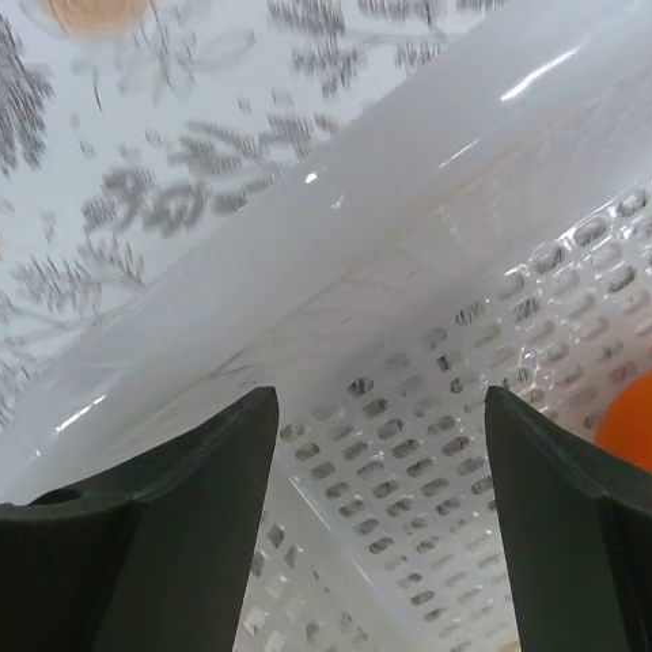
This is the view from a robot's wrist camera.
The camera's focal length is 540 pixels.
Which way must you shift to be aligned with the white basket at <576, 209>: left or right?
Right

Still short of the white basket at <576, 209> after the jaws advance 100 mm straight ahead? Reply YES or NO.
NO

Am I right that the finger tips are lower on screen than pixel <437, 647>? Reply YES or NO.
NO

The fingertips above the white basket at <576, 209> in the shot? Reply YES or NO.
NO

